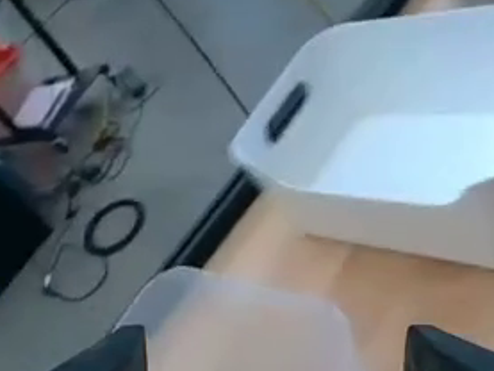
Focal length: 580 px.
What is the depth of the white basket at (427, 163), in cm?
37.1
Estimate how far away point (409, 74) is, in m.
0.410
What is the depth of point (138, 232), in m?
2.127
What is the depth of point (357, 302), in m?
0.358
